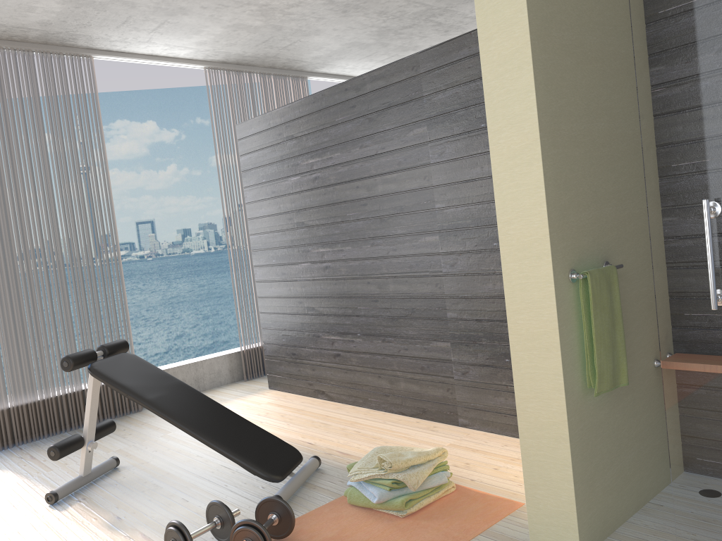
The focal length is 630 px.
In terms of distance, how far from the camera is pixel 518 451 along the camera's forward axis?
313 centimetres

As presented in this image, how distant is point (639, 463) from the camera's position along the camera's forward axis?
2413 mm

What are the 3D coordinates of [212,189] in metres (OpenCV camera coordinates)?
(-7.90, -4.33, 33.27)

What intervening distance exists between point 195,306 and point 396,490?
3200 centimetres

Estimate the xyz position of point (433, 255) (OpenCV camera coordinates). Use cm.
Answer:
(42, -9, 359)

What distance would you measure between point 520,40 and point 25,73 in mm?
3767

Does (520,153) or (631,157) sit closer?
(520,153)

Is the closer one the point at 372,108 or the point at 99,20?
the point at 372,108

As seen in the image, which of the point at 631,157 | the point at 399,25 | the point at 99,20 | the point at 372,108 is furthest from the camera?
the point at 399,25

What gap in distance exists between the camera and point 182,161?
32894mm

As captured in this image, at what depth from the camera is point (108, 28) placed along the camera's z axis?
428 centimetres

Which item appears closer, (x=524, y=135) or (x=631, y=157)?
(x=524, y=135)

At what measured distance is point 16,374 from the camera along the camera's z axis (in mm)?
4303

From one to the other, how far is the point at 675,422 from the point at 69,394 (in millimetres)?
4056

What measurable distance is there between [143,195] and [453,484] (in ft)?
106

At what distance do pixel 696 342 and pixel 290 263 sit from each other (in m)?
3.25

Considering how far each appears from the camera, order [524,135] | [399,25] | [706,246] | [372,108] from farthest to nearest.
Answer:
[399,25]
[372,108]
[524,135]
[706,246]

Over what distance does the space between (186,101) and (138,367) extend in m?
32.0

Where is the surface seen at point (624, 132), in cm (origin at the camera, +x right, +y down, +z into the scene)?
(102, -54, 242)

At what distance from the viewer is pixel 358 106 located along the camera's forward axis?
12.8 feet

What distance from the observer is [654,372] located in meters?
2.53

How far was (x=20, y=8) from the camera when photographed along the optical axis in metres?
3.79

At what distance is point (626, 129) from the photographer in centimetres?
243
